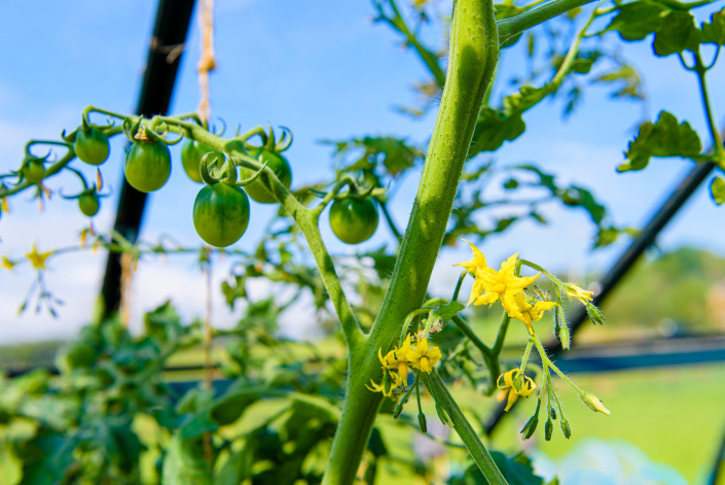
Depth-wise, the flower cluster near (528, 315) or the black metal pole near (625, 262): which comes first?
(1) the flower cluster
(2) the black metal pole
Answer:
1
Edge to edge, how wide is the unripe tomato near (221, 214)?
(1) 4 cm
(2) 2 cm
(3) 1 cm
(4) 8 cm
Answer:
2
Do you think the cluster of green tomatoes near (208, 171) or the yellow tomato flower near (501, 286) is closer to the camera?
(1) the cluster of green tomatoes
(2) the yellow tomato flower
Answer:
2
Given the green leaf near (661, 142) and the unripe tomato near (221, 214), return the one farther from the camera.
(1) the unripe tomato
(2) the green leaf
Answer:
2
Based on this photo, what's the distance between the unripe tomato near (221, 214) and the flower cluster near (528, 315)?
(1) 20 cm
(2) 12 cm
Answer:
2
